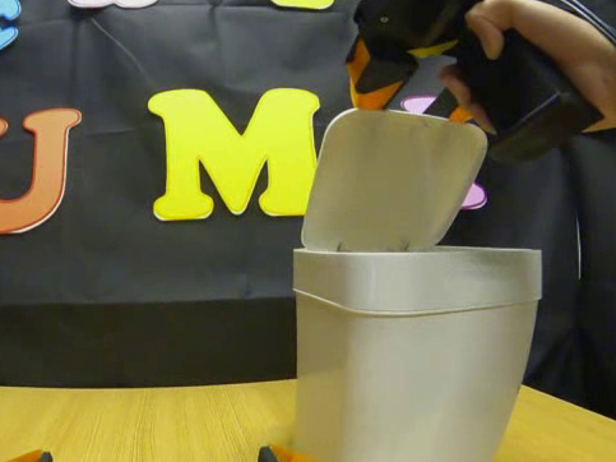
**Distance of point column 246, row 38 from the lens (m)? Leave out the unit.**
0.792

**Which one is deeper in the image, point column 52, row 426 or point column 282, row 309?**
point column 282, row 309

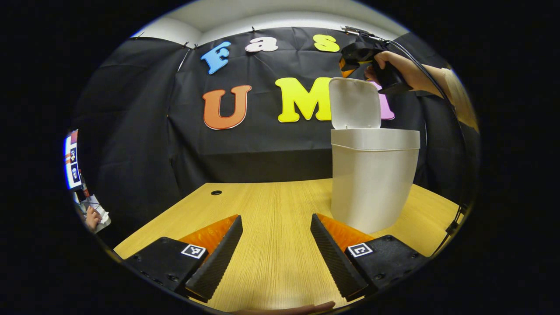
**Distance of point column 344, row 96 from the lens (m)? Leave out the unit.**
0.330

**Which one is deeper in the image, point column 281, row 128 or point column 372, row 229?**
point column 281, row 128

